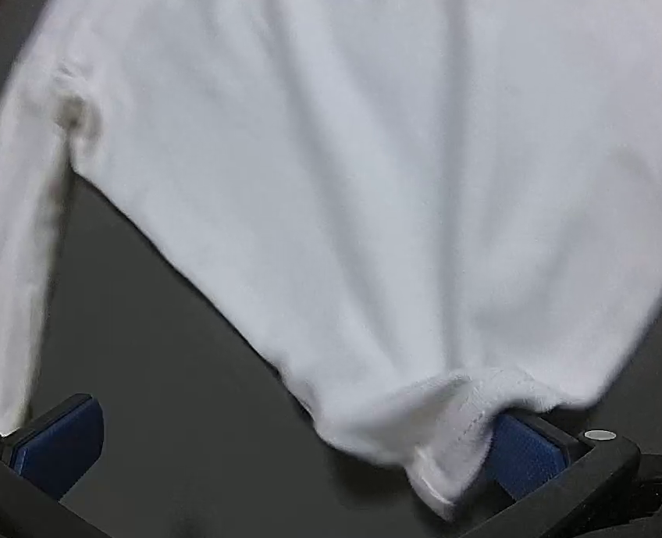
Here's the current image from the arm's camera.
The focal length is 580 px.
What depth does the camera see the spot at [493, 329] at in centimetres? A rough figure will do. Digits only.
17
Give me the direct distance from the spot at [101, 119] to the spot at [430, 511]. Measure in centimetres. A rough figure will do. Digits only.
30
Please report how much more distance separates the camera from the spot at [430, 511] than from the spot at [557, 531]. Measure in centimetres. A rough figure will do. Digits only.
10
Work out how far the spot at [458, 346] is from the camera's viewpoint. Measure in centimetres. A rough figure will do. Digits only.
18
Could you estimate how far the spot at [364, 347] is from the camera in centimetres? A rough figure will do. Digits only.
19
